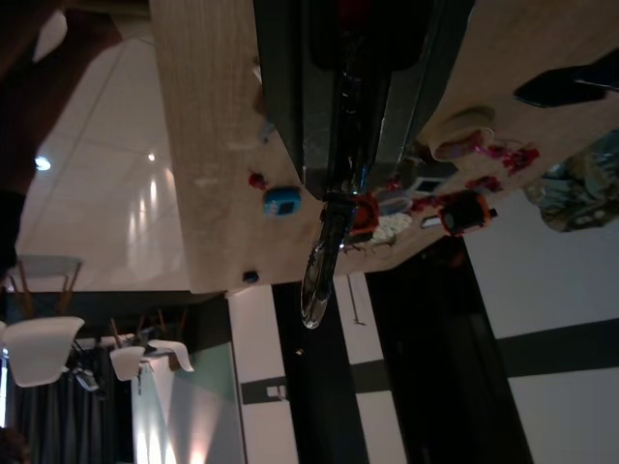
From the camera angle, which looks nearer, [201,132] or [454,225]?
[201,132]

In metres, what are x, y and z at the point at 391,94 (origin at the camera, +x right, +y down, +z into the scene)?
(0.014, -0.025, 0.069)

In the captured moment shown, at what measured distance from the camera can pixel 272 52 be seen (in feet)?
0.215

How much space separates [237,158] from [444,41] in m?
0.455

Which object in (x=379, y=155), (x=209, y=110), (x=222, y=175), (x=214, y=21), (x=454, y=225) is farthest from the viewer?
(x=454, y=225)

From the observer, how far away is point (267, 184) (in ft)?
1.912

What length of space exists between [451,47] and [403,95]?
1.0 centimetres

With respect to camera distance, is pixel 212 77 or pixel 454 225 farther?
pixel 454 225

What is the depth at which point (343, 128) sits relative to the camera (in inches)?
3.22

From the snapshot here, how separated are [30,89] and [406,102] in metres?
1.117

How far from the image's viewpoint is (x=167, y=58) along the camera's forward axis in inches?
12.94

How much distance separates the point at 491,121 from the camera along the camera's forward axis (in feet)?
1.738

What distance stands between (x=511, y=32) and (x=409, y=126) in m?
0.391

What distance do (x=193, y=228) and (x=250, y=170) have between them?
224 mm

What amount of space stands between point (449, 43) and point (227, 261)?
89.5 centimetres

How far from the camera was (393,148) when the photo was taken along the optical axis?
7.9 cm

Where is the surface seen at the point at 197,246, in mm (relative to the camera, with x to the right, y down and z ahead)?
(-228, 17, 789)

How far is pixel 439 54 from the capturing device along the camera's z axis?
64 mm

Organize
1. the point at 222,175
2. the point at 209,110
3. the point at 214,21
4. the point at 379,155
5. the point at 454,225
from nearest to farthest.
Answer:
the point at 379,155, the point at 214,21, the point at 209,110, the point at 222,175, the point at 454,225

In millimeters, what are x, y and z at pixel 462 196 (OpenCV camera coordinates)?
(307, -82, 779)

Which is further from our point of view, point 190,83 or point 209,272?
point 209,272

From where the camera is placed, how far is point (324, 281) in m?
0.092

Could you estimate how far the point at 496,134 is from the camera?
570mm
